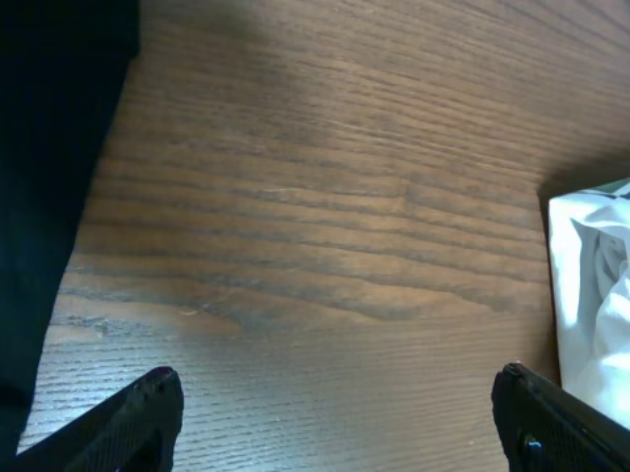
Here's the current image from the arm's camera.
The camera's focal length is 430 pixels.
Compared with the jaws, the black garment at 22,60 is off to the left.
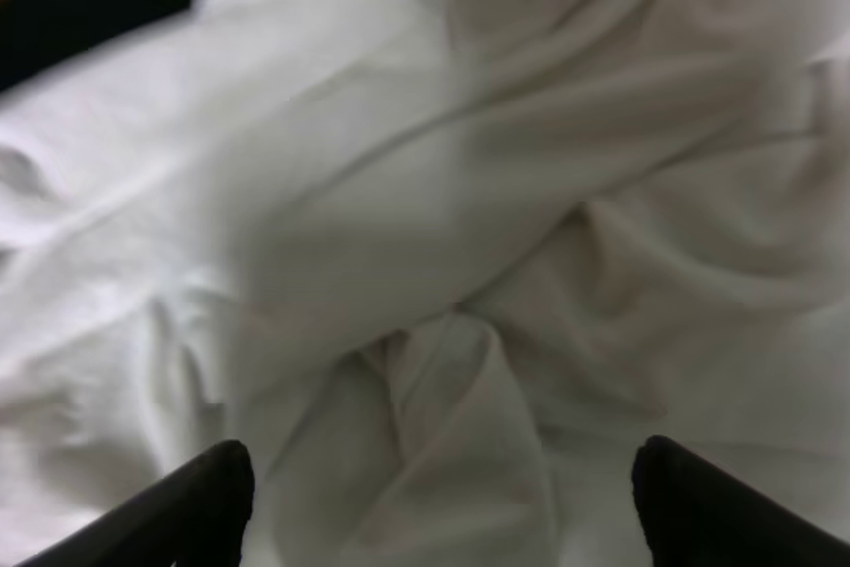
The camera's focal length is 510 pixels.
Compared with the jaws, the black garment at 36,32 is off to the left.
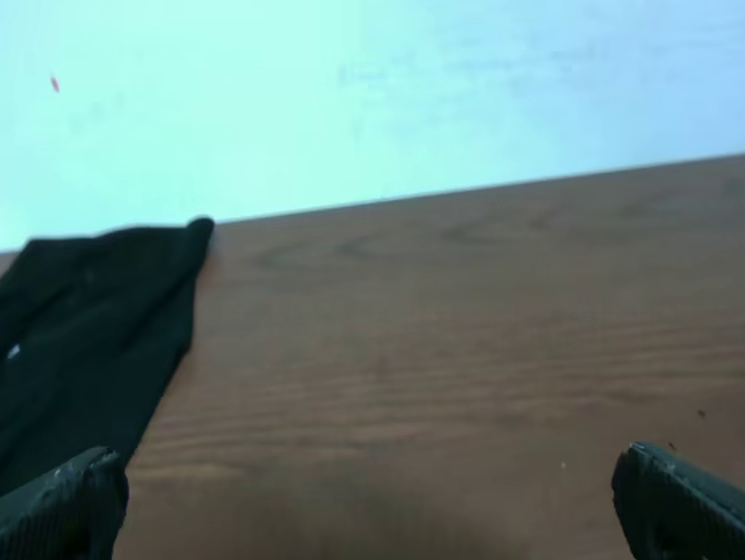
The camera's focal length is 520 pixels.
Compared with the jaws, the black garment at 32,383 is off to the left.
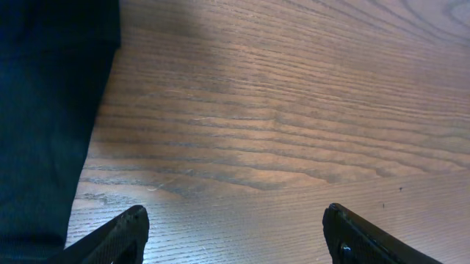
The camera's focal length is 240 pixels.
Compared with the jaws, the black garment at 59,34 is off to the left.
